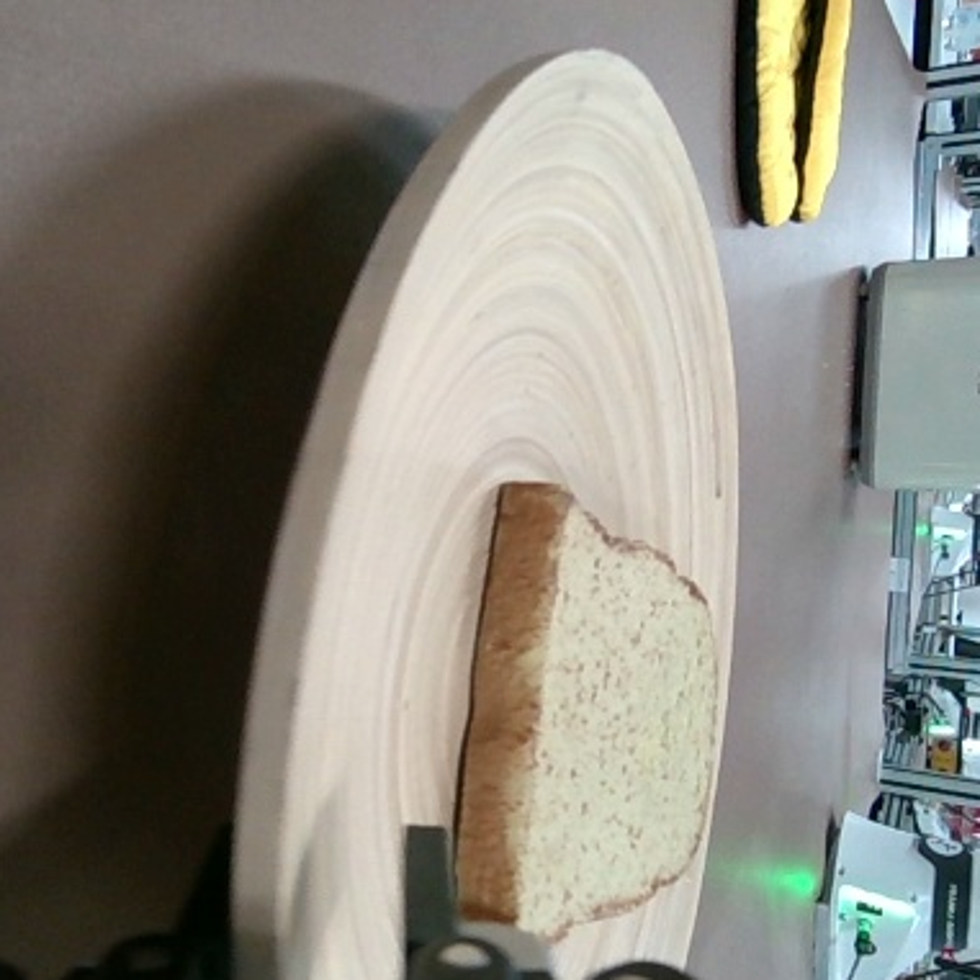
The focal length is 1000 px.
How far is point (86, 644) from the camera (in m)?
0.16
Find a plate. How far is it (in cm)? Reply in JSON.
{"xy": [531, 356], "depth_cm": 24.8}
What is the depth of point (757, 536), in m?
0.65
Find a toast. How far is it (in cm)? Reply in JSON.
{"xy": [595, 729], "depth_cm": 27.5}
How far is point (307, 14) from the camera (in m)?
0.20
